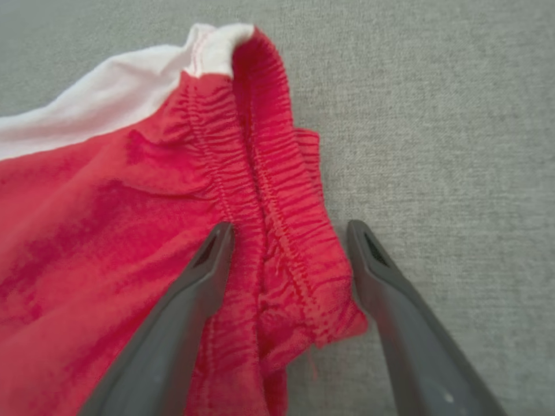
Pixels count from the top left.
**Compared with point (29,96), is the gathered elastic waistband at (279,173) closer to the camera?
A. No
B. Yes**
B

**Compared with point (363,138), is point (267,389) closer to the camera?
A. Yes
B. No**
A

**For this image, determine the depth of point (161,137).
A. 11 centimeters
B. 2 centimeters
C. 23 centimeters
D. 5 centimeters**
A

